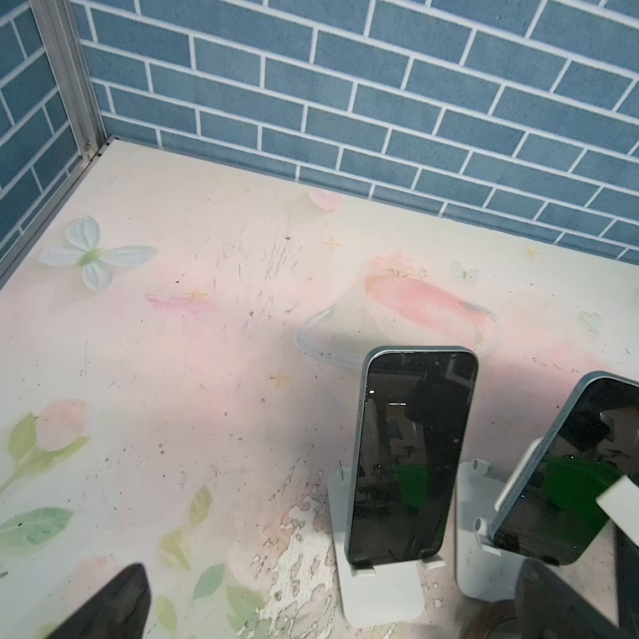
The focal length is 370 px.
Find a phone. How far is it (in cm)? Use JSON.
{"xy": [410, 459], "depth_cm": 23.5}
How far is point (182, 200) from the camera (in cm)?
50.8
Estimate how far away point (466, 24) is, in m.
0.448
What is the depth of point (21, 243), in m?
0.476
